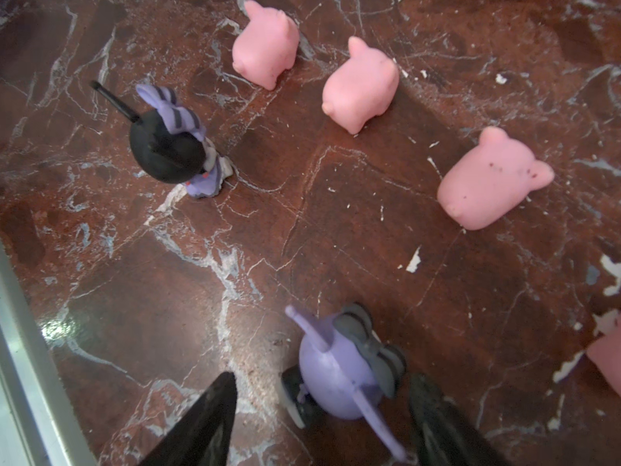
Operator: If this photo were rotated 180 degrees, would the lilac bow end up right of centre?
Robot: Yes.
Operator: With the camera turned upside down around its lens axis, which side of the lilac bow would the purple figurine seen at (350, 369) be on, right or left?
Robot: Left.
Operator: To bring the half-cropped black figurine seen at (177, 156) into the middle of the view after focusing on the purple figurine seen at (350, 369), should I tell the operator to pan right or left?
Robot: Left.
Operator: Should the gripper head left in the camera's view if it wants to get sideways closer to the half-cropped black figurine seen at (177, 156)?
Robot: Yes.
